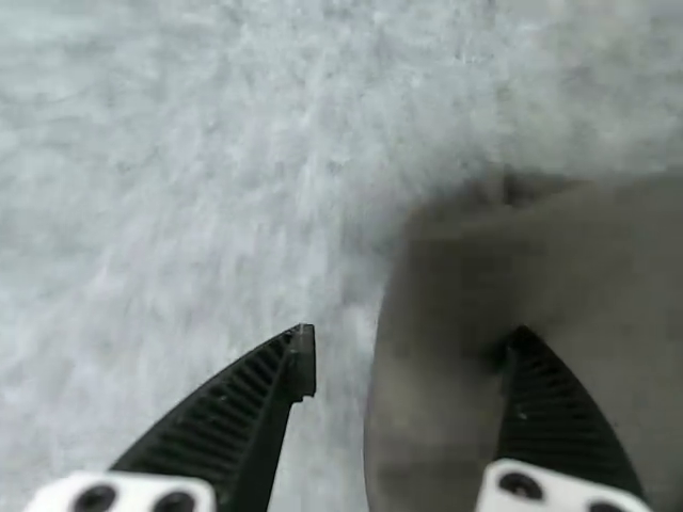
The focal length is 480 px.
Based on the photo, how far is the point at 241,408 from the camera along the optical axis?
9.4 cm

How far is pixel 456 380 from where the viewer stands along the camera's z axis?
13.6 centimetres

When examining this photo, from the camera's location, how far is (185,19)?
0.12 metres

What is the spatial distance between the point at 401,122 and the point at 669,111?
0.06 m

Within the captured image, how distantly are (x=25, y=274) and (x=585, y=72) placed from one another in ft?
0.51

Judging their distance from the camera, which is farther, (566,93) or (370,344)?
(370,344)

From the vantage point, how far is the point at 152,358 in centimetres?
15.3

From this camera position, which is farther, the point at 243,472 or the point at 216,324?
the point at 216,324

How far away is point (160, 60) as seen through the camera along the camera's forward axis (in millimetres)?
119

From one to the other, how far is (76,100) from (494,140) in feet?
0.34

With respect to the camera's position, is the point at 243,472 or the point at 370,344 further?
the point at 370,344

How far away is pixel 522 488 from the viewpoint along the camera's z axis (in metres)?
0.07

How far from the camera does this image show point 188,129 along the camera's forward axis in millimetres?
125

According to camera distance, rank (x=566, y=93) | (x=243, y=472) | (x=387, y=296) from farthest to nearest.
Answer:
(x=387, y=296) > (x=566, y=93) > (x=243, y=472)

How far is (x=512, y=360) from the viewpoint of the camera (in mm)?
117

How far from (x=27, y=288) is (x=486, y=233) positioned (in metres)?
0.13

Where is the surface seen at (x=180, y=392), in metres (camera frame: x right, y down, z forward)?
(-0.048, 0.045, 0.156)

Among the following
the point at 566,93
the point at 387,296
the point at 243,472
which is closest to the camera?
the point at 243,472

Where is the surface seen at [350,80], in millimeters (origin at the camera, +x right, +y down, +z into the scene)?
(5, -41, 119)

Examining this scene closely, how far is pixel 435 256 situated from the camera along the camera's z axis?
128 millimetres

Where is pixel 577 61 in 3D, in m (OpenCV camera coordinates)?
(0.056, -0.043, 0.110)

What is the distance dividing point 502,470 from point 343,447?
0.315 ft
